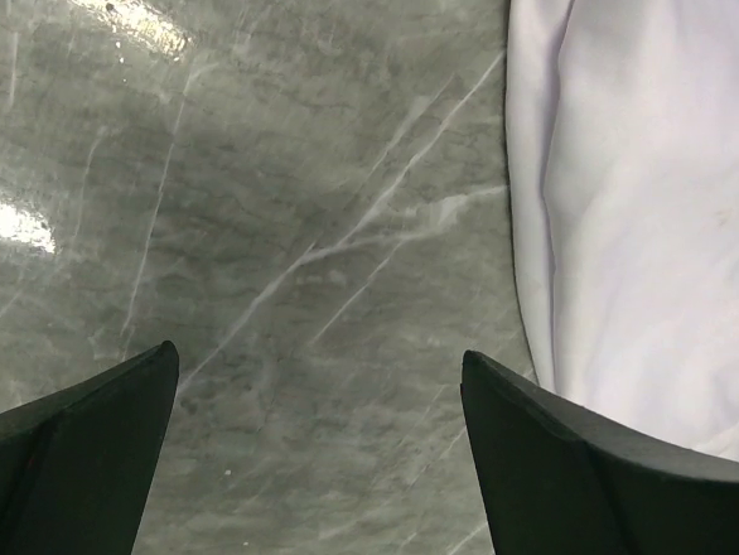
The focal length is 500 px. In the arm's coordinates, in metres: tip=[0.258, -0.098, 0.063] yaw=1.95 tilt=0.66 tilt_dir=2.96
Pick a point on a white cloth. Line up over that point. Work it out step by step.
White cloth: at (626, 82)
Going straight down, the gripper lands at: (272, 304)
Error right in the picture ≈ 0.114 m
Error up in the picture ≈ 0.083 m
Picture right, in the arm's axes = (cos(yaw), sin(yaw)) = (cos(1.95), sin(1.95)) = (-0.370, 0.929)
Picture up, in the arm's axes = (-sin(yaw), cos(yaw)) = (-0.929, -0.370)
Move = error right × picture right + error up × picture up = 0.114 × (-0.370, 0.929) + 0.083 × (-0.929, -0.370) = (-0.119, 0.075) m
Target = tip + move = (0.258, -0.098) + (-0.119, 0.075) = (0.139, -0.023) m
Length of the move = √((-0.119)² + 0.075²) = 0.141 m
Lined up before moving (within 0.02 m)? 0.141 ≥ 0.02, so no
